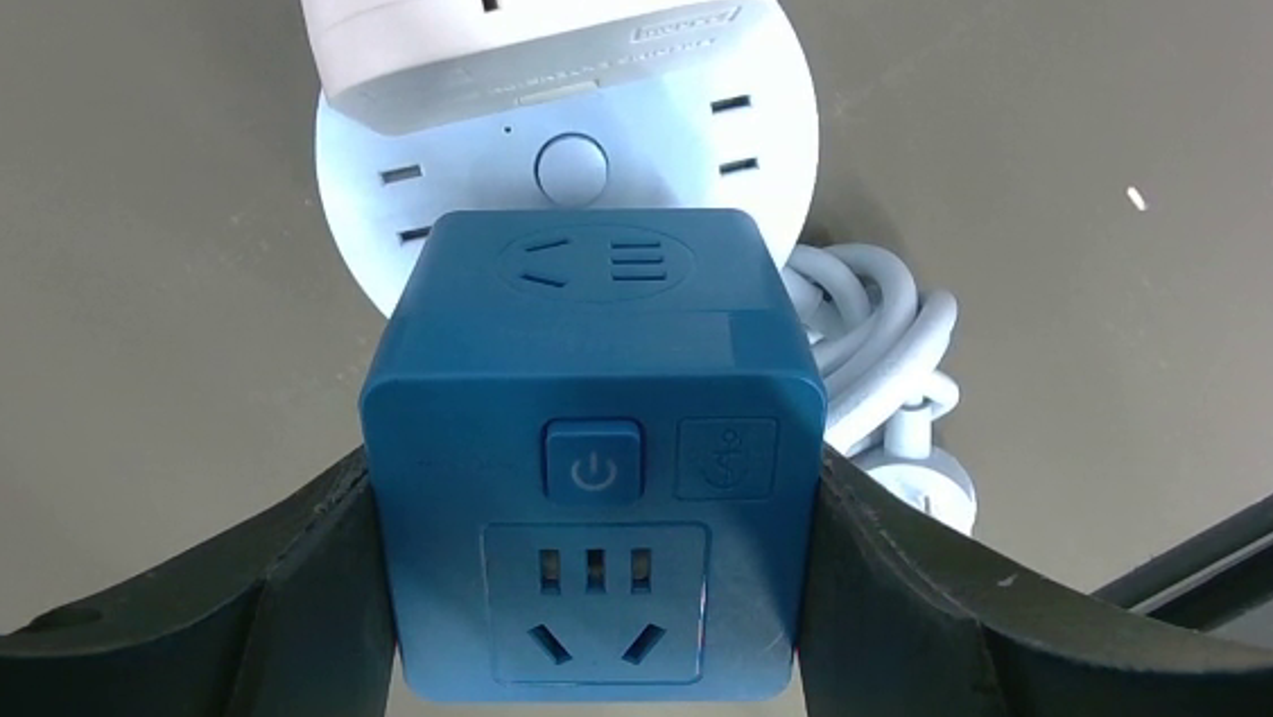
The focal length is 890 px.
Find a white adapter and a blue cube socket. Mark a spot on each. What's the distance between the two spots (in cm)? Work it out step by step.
White adapter: at (500, 10), depth ≈ 11.2 cm
Blue cube socket: at (595, 394), depth ≈ 10.9 cm
Difference across the image ≈ 5.0 cm
Depth difference = 11.2 − 10.9 = 0.3 cm
Straight-line distance = √(difference across the image² + depth difference²) = √(5.0² + 0.3²) = 5.0 cm
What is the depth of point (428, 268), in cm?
13.6
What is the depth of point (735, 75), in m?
0.169
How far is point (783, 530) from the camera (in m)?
0.117
